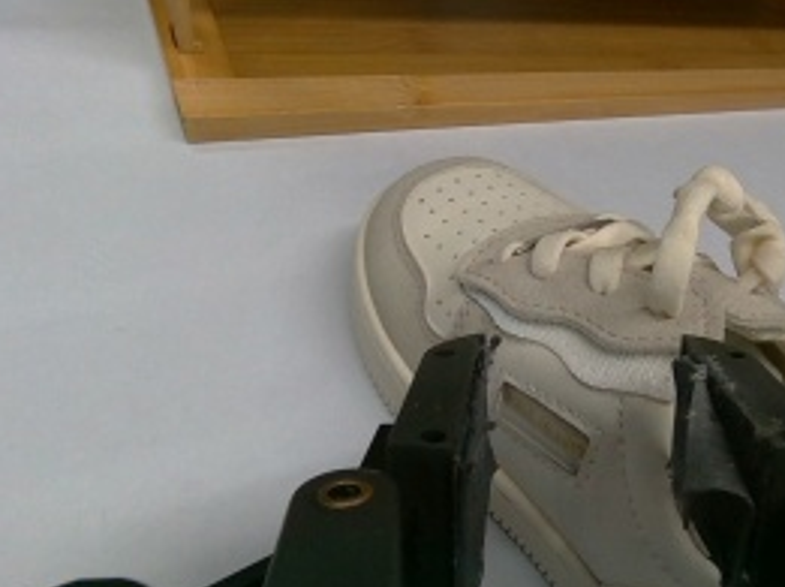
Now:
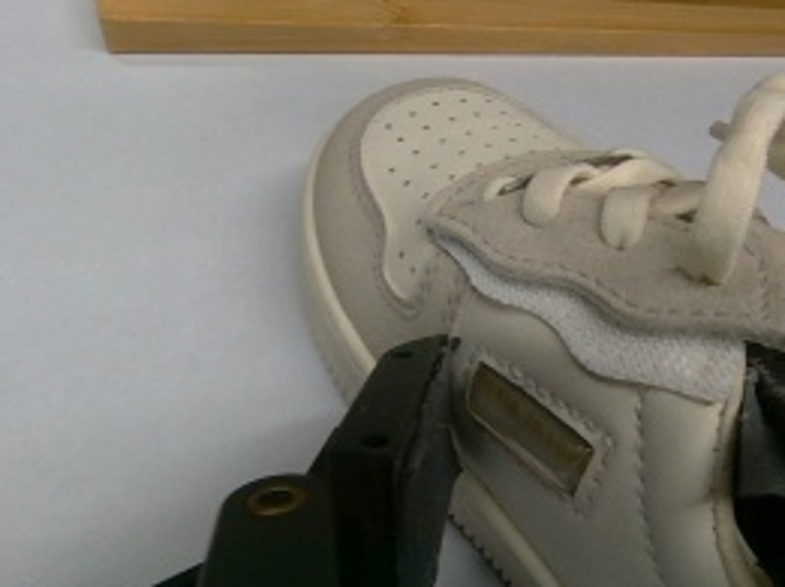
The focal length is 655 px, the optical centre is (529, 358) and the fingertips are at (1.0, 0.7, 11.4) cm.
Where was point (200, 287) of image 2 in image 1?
[274, 330]
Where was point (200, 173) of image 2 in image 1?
[267, 238]
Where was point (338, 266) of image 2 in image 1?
[387, 312]
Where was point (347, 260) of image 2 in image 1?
[395, 307]
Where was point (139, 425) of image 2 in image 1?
[237, 439]
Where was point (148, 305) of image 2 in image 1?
[236, 346]
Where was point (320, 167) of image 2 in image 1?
[368, 234]
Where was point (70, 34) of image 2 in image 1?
[156, 131]
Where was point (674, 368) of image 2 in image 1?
[643, 379]
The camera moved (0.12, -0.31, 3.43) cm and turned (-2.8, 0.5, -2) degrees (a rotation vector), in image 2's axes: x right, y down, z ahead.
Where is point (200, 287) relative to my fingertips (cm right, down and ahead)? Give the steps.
Match in image 1: (274, 330)
Lens distortion: small
With the camera's turn undone = (274, 330) rotated by (2.8, -0.5, 2) degrees = (268, 289)
Disparity in x = 268 − 200 = 68 px
Pixels from centre = 268 − 529 = -261 px
Depth = (focal length × move right − pixels from centre × move ahead) ÷ disparity = (655 × 0.12 − (-261) × 3.43) ÷ 68 = (78.6 − (-895.23)) ÷ 68 = 973.83 ÷ 68 = 14.3 cm
Right of the camera = (x − centre x) × depth ÷ focal length = (200 − 529) × 14.3 ÷ 655 = -7.2 cm
Down from the camera = (y − centre y) × depth ÷ focal length = (287 − 358) × 14.3 ÷ 655 = -1.6 cm
Offset = (right, down, depth) − fingertips = (-7.2, -1.6, 14.3) − (1.0, 0.7, 11.4) = (-8.2, -2.3, 2.9) cm
Between the fingers? no
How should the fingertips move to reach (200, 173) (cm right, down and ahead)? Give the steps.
Match in image 1: (267, 238)
Lens distortion: small
With the camera's turn undone = (267, 238) rotated by (2.8, -0.5, 2) degrees = (263, 195)
Disparity in x = 263 − 200 = 63 px
Pixels from centre = 263 − 529 = -266 px
Depth = (focal length × move right − pixels from centre × move ahead) ÷ disparity = (655 × 0.12 − (-266) × 3.43) ÷ 63 = (78.6 − (-912.38)) ÷ 63 = 990.98 ÷ 63 = 15.7 cm
Right of the camera = (x − centre x) × depth ÷ focal length = (200 − 529) × 15.7 ÷ 655 = -7.9 cm
Down from the camera = (y − centre y) × depth ÷ focal length = (173 − 358) × 15.7 ÷ 655 = -4.4 cm
Offset = (right, down, depth) − fingertips = (-7.9, -4.4, 15.7) − (1.0, 0.7, 11.4) = (-8.9, -5.1, 4.3) cm
Between the fingers? no
